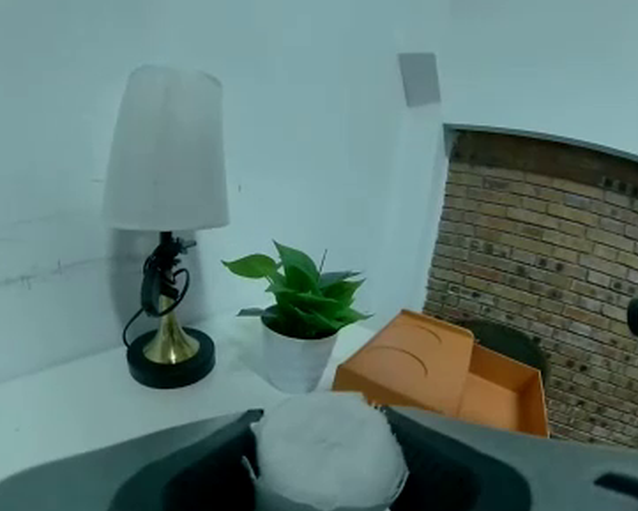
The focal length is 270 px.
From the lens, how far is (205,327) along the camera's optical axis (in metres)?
0.46

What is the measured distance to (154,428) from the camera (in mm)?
232

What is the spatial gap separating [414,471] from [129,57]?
1.646ft

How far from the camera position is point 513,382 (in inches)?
14.49

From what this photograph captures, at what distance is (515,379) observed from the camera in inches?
14.42

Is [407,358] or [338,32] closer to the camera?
[407,358]

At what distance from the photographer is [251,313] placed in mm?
312

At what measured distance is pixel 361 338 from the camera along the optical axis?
512mm

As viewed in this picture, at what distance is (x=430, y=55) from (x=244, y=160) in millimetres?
887

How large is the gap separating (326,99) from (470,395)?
72.4 centimetres

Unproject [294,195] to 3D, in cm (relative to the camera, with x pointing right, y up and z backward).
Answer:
(-5.9, 14.5, -63.2)

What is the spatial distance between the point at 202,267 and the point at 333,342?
0.29 metres

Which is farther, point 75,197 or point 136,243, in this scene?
point 136,243

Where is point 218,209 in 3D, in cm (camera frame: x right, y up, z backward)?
(-11.6, 5.5, -29.8)

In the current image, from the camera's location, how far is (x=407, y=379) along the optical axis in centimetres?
28.6

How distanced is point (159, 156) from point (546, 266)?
1403 mm

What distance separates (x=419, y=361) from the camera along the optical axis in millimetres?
331

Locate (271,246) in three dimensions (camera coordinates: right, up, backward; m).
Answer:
(-0.109, 0.021, -0.604)

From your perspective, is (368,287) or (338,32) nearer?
(338,32)

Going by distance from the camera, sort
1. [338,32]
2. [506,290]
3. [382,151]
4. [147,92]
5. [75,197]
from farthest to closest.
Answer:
[506,290], [382,151], [338,32], [75,197], [147,92]

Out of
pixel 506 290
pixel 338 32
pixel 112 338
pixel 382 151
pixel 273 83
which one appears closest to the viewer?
pixel 112 338

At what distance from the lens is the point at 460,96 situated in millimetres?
976

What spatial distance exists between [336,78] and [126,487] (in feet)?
2.72
